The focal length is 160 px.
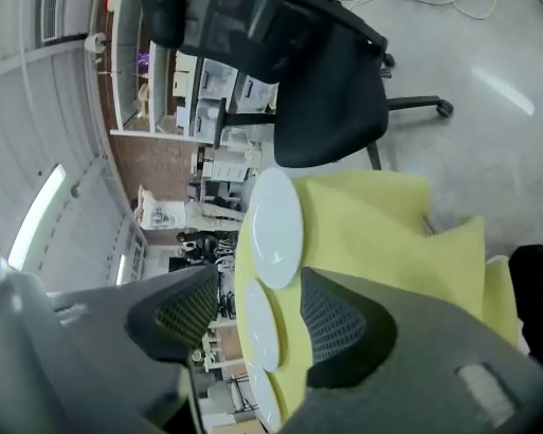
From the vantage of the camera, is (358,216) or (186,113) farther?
(186,113)

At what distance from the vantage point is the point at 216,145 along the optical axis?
0.621 metres

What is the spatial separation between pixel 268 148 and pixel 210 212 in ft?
3.881

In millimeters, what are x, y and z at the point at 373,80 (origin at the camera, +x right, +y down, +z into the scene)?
(243, -297, 255)

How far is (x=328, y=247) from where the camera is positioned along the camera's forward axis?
126mm

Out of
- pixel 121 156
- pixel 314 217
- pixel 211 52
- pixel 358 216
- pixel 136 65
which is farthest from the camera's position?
pixel 121 156

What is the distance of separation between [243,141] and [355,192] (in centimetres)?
221.8

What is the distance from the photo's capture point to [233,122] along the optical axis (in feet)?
2.011

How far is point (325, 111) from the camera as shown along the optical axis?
38.0 cm

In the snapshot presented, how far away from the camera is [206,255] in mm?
3508

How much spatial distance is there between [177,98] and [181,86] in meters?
0.556

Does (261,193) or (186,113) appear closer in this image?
(261,193)

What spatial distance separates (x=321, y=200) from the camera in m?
0.133

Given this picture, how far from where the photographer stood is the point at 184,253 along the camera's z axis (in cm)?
331.7

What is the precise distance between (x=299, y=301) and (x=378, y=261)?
0.335ft

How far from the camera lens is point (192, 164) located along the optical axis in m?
2.161

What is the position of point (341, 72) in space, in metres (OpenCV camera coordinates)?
(0.192, -0.363, 0.298)

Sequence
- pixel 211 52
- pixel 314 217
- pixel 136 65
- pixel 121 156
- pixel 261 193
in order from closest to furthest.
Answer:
pixel 314 217
pixel 261 193
pixel 211 52
pixel 136 65
pixel 121 156

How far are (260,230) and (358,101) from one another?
351mm

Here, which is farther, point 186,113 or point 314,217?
point 186,113

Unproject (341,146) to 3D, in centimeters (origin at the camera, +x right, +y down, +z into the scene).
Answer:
(18.6, -17.8, 37.7)

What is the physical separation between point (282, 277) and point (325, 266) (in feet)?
0.207

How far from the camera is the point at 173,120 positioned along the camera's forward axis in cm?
181.3
